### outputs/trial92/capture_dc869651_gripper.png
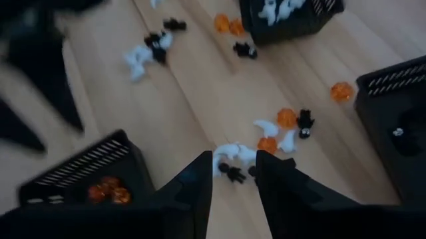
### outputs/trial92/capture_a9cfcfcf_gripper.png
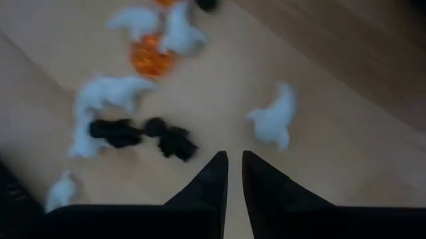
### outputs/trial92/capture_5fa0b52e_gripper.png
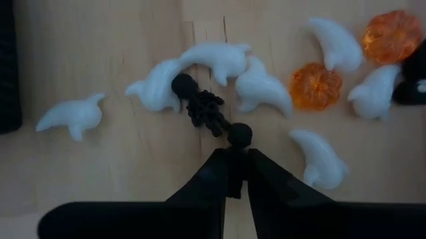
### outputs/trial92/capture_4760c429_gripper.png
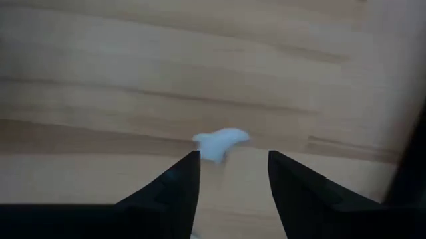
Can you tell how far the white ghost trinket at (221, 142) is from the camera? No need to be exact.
I'd say 14 cm.

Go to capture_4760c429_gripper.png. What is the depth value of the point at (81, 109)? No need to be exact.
Maybe 13 cm.

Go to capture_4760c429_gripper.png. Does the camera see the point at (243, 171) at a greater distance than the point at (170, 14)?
yes

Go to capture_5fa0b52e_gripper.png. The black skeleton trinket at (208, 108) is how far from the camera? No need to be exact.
Somewhere near 10 cm.

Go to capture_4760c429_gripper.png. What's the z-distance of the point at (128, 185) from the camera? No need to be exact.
Somewhere near 14 cm.

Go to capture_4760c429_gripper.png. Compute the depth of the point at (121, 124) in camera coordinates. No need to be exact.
The depth is 13 cm.

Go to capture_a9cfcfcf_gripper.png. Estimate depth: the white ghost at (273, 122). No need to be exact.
11 cm, roughly.

